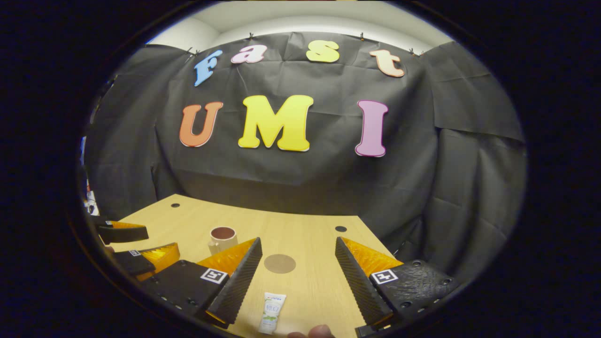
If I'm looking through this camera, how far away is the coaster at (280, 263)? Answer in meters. Approx. 0.348 m
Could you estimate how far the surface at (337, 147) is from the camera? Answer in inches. Approx. 26.1 in
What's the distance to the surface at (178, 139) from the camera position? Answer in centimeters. Approx. 63.8 cm
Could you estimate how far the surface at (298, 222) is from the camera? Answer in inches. Approx. 23.8 in
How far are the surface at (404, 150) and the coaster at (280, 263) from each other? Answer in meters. Approx. 0.776 m
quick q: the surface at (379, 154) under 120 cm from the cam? Yes
